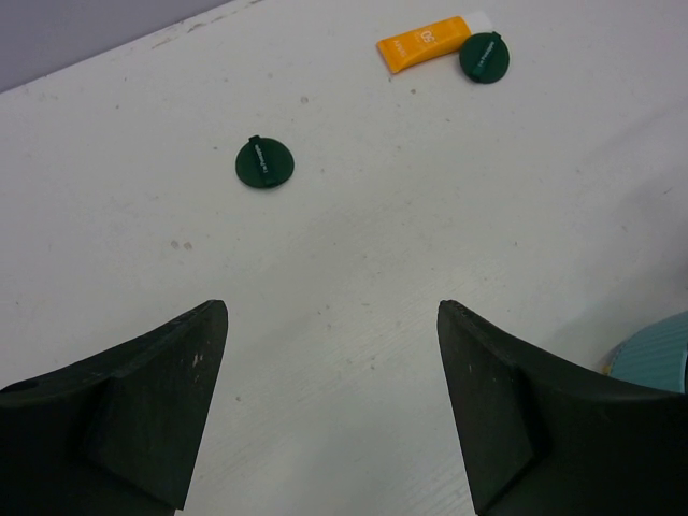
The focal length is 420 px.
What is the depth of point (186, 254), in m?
0.347
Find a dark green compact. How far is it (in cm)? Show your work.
Position in the image: (263, 160)
Edges: (236, 156), (293, 170)
Size in the image = √((293 - 236)² + (170 - 156)²) = 59 px
Physical size ≈ 5.2 cm
Depth = focal length · physical size / size in the image = 420 · 5.2 / 59 = 37.0 cm
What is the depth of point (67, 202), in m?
0.361
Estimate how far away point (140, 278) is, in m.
0.338
